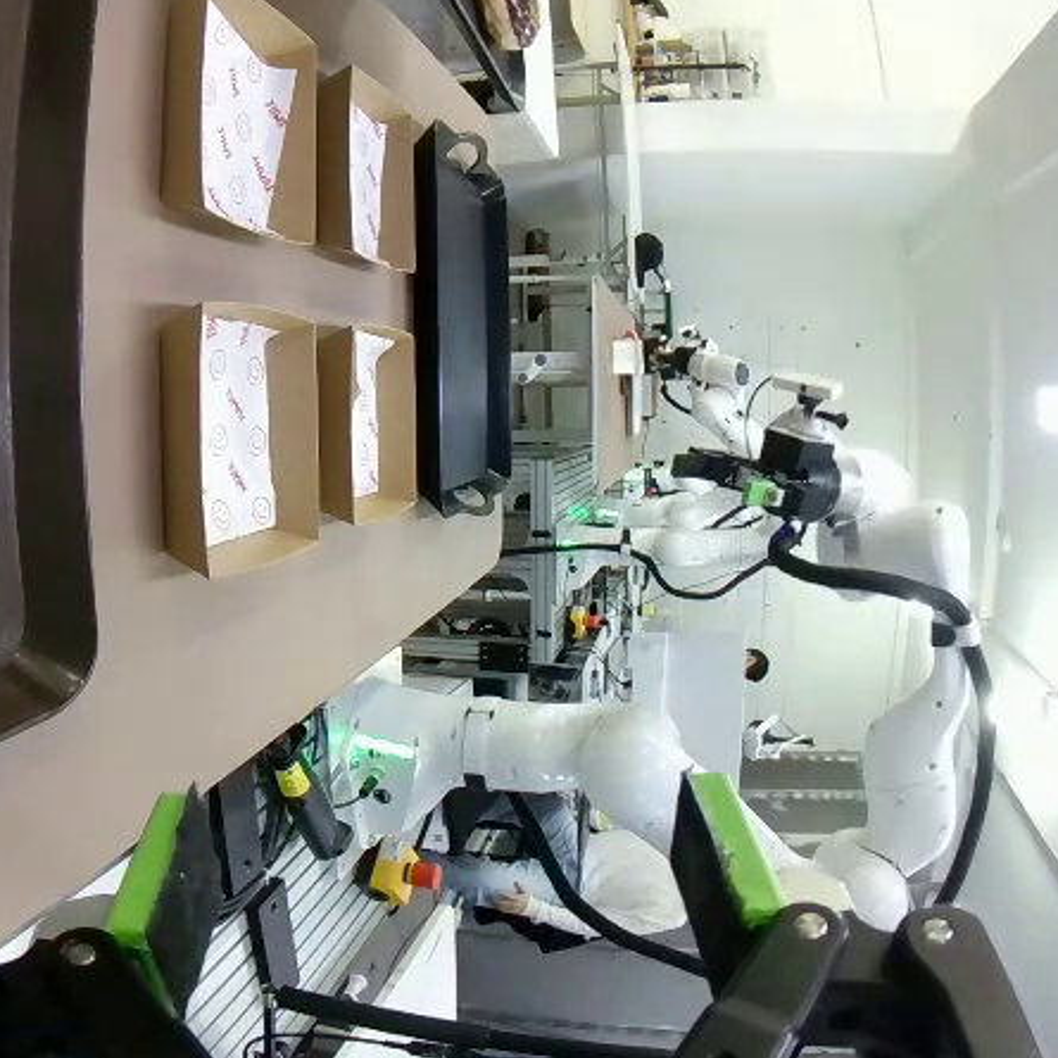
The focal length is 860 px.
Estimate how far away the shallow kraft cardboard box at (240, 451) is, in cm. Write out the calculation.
Actual span: about 15.8 cm
Edge pixels: (240, 305), (240, 571)
Span in pixels = 571 - 305 = 266 px
Distance = focal length * actual span / span in pixels = 860 * 15.8 / 266 = 51.1 cm
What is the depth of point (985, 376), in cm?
336.6
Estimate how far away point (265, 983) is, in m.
0.821
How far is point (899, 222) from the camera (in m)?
4.063
